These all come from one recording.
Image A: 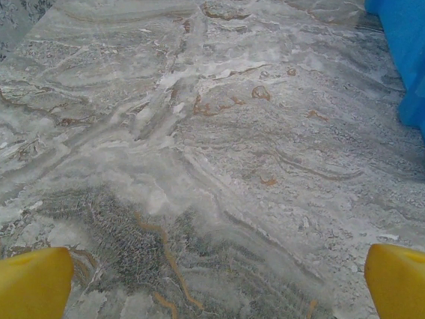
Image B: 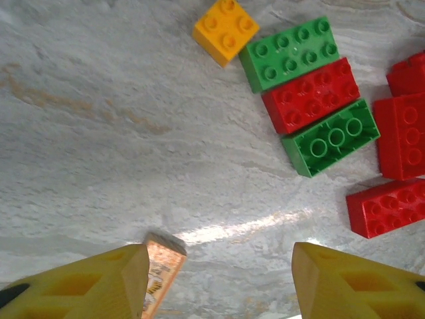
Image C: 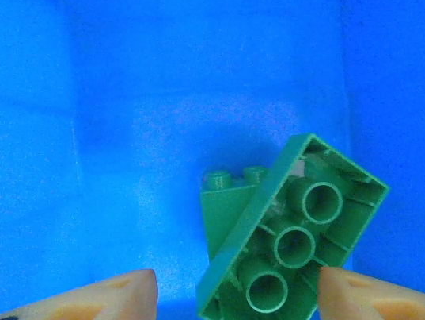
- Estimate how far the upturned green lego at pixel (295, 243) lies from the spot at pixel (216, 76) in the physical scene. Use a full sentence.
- The spot at pixel (216, 76) and the upturned green lego at pixel (295, 243) sit about 82 mm from each other.
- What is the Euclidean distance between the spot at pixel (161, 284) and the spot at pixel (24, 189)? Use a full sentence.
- Between the spot at pixel (161, 284) and the spot at pixel (24, 189), the distance is 76 mm.
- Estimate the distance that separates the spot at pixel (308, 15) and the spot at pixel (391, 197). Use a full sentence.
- The distance of the spot at pixel (308, 15) from the spot at pixel (391, 197) is about 88 mm.
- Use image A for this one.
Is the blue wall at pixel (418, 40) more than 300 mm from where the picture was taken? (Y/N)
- N
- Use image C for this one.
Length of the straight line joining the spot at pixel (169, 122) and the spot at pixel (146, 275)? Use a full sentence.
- distance from the spot at pixel (169, 122) to the spot at pixel (146, 275) is roughly 77 mm
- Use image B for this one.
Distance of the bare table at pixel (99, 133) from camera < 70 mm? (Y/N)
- N
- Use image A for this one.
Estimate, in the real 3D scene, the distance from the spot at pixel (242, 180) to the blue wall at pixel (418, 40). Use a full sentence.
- The distance separating the spot at pixel (242, 180) and the blue wall at pixel (418, 40) is roughly 143 mm.
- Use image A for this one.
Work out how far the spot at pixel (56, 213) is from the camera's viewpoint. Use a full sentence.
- The spot at pixel (56, 213) is at a depth of 170 mm.
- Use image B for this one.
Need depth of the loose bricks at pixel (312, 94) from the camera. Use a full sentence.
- The camera depth at the loose bricks at pixel (312, 94) is 183 mm.
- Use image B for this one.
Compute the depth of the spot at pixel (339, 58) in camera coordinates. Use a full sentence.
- Judging by eye, the spot at pixel (339, 58) is 186 mm from the camera.
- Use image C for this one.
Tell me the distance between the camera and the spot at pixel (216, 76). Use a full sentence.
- The z-distance from the camera to the spot at pixel (216, 76) is 143 mm.
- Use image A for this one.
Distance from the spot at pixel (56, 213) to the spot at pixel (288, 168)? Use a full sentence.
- As the crow flies, the spot at pixel (288, 168) to the spot at pixel (56, 213) is 139 mm.
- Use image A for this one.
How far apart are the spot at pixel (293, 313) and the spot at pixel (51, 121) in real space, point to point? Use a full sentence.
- As the crow flies, the spot at pixel (293, 313) to the spot at pixel (51, 121) is 201 mm.
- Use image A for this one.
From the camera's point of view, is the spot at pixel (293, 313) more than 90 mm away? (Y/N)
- Y
